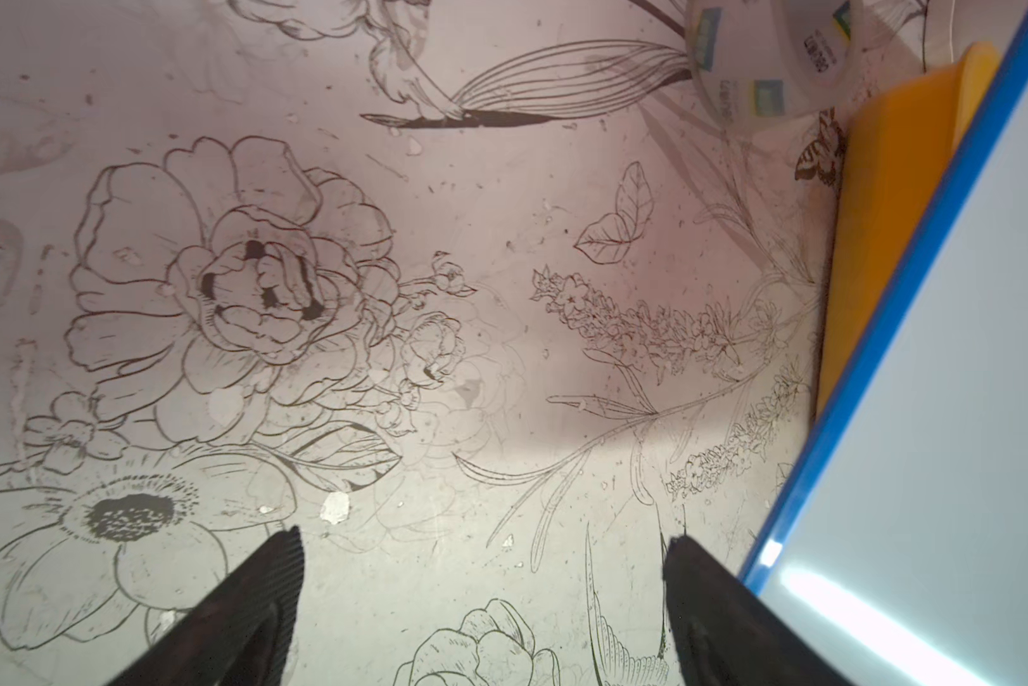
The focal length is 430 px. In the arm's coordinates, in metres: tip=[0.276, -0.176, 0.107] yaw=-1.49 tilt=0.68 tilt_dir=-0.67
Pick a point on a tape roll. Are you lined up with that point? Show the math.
Tape roll: pixel (774, 1)
Where the gripper would land if lowered straight down: (375, 446)
Error right in the image ≈ 0.190 m
Error up in the image ≈ 0.202 m
Image right, in the arm's axes = (cos(yaw), sin(yaw)) = (cos(-1.49), sin(-1.49)) = (0.081, -0.997)
Image up, in the arm's axes = (-sin(yaw), cos(yaw)) = (0.997, 0.081)
Move = error right · image right + error up · image up = 0.190 · (0.081, -0.997) + 0.202 · (0.997, 0.081) = (0.217, -0.173) m
New position = tip + move = (0.276, -0.176) + (0.217, -0.173) = (0.493, -0.349) m
Distance to move = √(0.217² + (-0.173)²) = 0.278 m
Lined up (within 0.02 m)? 0.278 ≥ 0.02, so no
